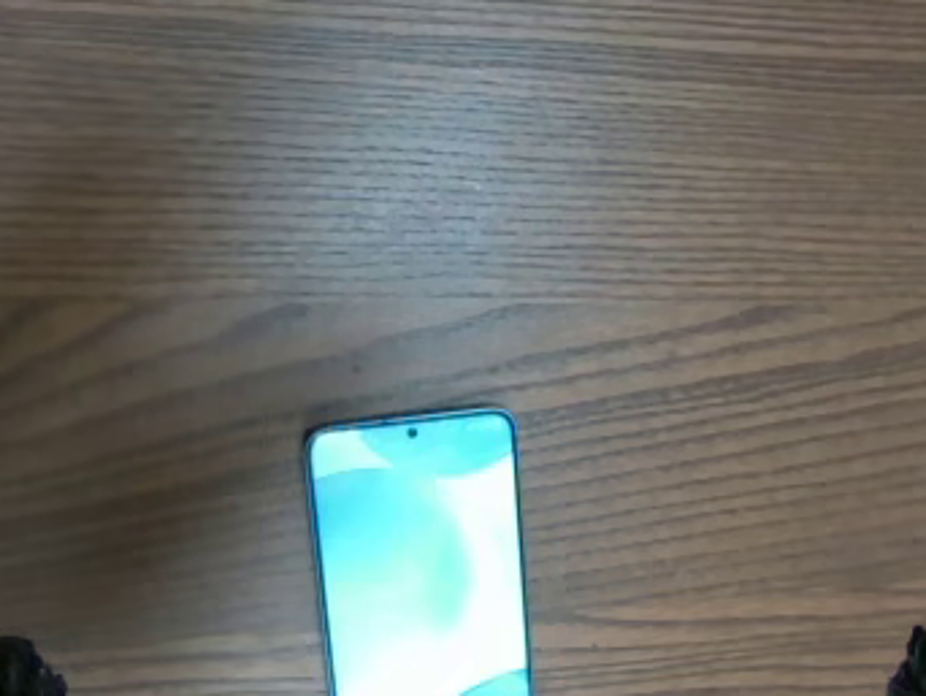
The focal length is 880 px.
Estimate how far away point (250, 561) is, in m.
0.310
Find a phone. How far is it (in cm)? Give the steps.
Location: (410, 475)
Opposite edges: (325, 632), (525, 611)
Size in the image = sqrt((525 - 325)^2 + (632 - 611)^2) = 201 px
True size: about 7.3 cm
Depth = focal length * true size / size in the image = 880 * 7.3 / 201 = 32.0 cm
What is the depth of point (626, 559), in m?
0.345
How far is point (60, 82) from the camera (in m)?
0.274
